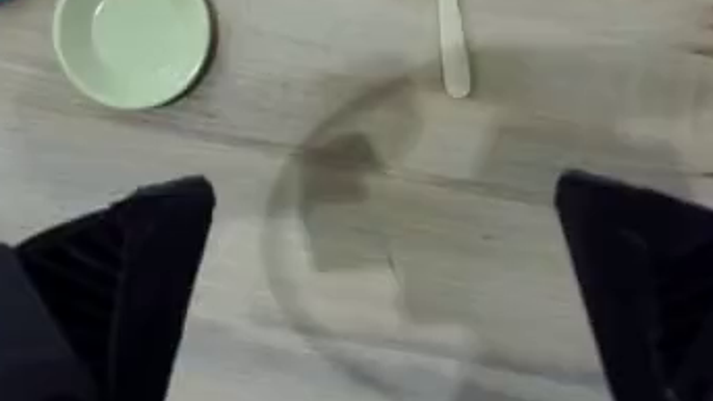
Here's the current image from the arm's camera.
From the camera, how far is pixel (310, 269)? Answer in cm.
40.3 centimeters from the camera.
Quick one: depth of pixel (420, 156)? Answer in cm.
It's about 39.1 centimeters away.
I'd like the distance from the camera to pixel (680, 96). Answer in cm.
Depth: 38.0 centimeters.
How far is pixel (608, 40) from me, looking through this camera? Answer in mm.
That's 378 millimeters.
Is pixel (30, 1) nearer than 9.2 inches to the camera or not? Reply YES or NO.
NO
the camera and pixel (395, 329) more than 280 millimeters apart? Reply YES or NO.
YES
